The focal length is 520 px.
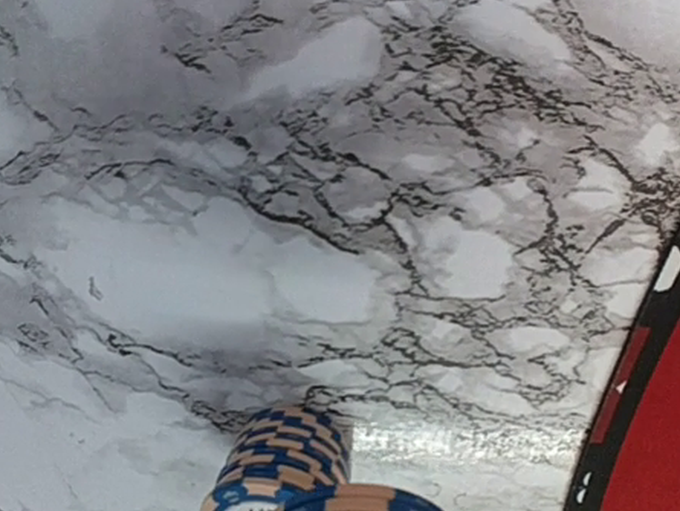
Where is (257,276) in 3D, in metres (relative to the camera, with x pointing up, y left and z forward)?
(-0.006, 0.025, 0.153)

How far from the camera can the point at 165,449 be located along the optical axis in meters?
0.172

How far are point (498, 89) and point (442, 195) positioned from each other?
0.113 feet

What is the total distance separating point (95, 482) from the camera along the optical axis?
18.0cm

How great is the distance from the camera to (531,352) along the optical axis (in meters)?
0.153

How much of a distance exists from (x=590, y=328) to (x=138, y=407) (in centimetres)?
15.6

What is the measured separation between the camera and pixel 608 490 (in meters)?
0.161

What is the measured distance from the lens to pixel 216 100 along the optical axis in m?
0.141

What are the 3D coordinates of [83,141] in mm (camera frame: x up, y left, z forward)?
(36, 81, 147)

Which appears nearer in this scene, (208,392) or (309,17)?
(309,17)

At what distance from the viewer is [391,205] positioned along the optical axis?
0.477 ft

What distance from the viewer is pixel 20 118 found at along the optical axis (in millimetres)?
146

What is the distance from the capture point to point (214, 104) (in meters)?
0.142

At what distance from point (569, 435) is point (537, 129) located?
10.4 cm

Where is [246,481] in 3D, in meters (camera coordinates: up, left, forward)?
(-0.059, 0.025, 0.126)

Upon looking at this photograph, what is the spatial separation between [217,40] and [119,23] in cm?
3.3

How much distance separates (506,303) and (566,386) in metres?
0.038

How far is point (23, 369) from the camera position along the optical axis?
0.169 meters

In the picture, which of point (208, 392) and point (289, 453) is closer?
point (289, 453)

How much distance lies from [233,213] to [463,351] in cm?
8.1
